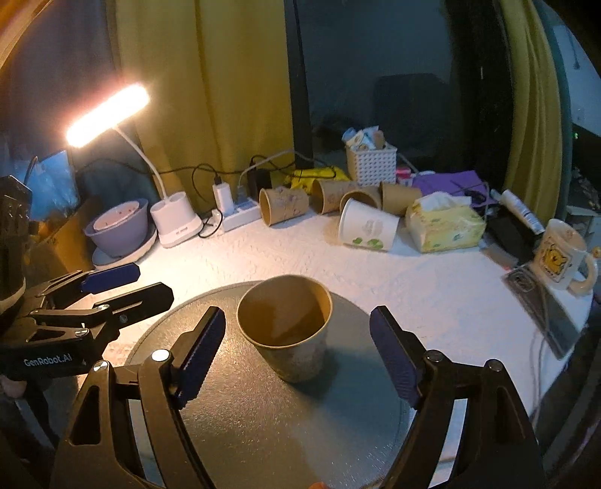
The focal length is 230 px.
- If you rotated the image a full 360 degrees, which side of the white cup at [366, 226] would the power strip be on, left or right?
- left
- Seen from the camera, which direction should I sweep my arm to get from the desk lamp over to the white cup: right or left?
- right
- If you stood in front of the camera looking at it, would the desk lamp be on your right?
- yes
